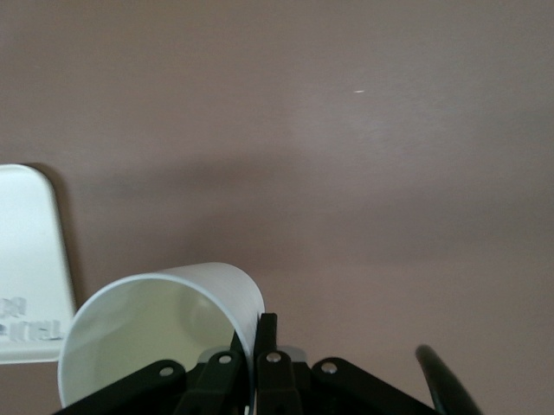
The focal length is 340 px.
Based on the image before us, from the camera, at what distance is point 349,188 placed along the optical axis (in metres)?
0.338

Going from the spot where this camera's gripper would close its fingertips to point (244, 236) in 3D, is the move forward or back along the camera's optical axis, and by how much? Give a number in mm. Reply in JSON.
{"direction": "forward", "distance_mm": 187}

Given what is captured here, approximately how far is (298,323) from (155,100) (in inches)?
10.86

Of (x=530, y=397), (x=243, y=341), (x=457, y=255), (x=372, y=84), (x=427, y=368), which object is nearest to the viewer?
(x=243, y=341)

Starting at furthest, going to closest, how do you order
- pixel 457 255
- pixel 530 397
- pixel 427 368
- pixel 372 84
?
pixel 530 397 > pixel 457 255 > pixel 372 84 > pixel 427 368

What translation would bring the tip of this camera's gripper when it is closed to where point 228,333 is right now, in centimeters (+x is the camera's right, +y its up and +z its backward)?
(-2.0, -1.7, -4.3)

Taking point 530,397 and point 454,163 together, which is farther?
point 530,397

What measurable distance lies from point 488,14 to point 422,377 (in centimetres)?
37.4

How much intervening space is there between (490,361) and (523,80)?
0.961 ft

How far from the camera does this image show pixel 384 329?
0.362 m

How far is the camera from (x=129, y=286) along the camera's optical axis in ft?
0.487

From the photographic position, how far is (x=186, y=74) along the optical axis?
12.83 inches

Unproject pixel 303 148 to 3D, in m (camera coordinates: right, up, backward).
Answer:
(0.024, 0.060, -0.333)

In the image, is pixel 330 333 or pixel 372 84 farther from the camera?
pixel 330 333

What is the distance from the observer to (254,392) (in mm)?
130

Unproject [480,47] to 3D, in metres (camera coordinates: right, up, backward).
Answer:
(0.189, 0.152, -0.311)

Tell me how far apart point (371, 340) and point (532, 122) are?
0.272m

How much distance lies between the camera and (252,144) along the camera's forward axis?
0.335 metres

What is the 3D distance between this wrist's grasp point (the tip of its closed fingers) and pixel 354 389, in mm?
74

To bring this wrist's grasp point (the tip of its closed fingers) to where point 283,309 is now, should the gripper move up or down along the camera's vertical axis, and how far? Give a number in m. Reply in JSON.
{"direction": "down", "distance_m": 0.049}

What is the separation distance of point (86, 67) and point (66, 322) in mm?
275

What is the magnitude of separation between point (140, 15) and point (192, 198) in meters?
0.183

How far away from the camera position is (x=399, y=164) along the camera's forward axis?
1.090ft

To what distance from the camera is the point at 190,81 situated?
327mm

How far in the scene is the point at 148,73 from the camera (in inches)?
12.87

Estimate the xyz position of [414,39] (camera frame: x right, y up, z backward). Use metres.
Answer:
(0.127, 0.160, -0.312)

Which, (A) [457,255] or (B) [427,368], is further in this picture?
(A) [457,255]
